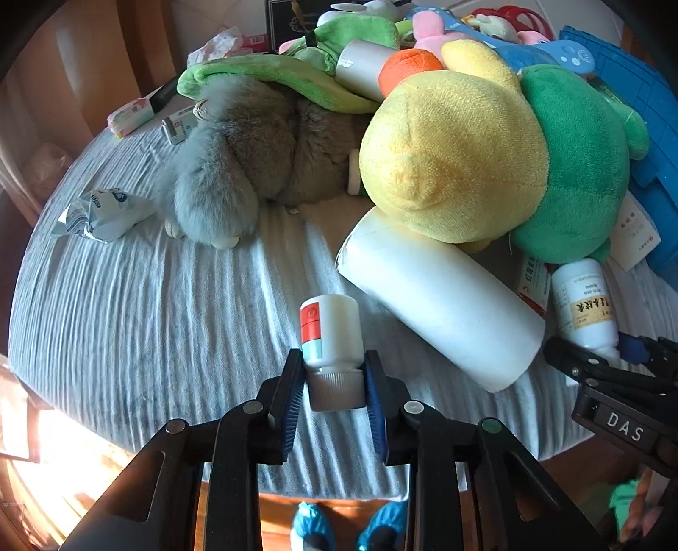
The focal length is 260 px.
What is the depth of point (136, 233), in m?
0.17
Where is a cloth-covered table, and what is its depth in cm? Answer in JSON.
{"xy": [148, 318], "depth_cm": 13.5}
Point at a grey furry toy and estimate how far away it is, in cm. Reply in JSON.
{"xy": [237, 170], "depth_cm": 12.1}
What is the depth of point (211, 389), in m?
0.12
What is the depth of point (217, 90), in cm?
10.7
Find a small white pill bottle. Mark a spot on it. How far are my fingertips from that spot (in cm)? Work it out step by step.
Where the fingertips would meet: pixel (333, 357), depth ≈ 13.1 cm
Small white pill bottle: pixel (331, 335), depth ≈ 10.6 cm
Ahead = object depth - fingertip depth = 10.6 - 13.1 = -2.5 cm
Right of the fingertips ≈ -0.1 cm
Down from the fingertips ≈ -1.6 cm
Distance = √(ahead² + right² + down²) = √((-2.5)² + (-0.1)² + (-1.6)²) = 3.0 cm
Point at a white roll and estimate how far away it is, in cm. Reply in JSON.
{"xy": [437, 297], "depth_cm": 10.4}
